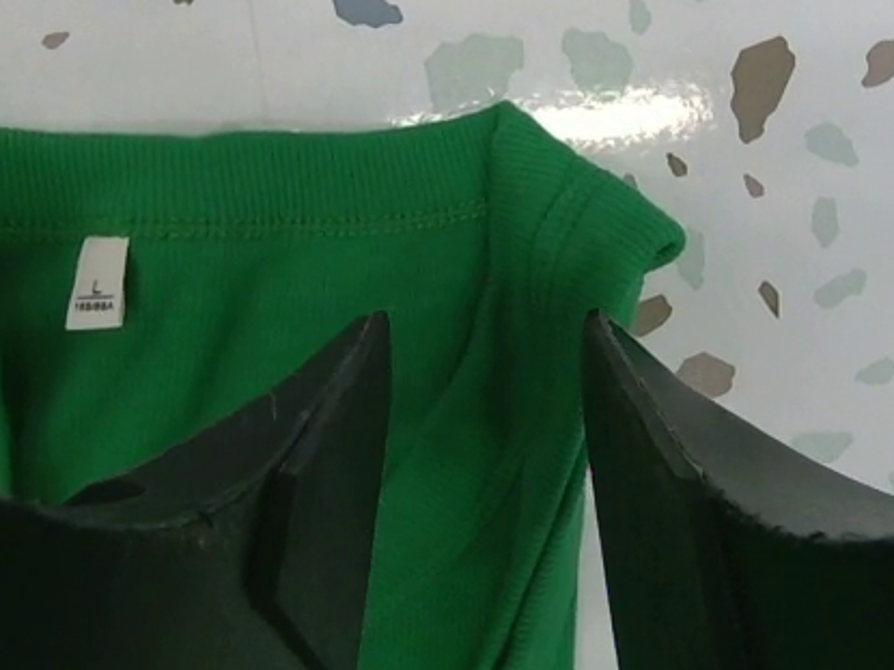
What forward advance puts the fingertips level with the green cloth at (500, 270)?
30 mm.
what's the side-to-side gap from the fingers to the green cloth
Right by 3 mm.
